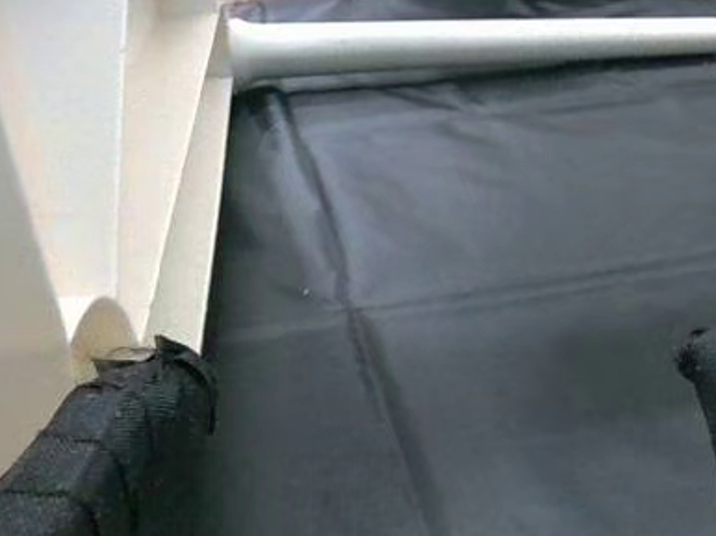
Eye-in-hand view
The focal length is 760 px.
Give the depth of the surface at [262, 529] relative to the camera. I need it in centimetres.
23.3
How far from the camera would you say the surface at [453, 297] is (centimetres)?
34.6
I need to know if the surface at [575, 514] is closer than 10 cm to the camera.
no
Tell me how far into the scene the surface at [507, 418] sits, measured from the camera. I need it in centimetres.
27.2
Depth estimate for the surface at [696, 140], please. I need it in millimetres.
497
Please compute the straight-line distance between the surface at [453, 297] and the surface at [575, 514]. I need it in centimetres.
13.5
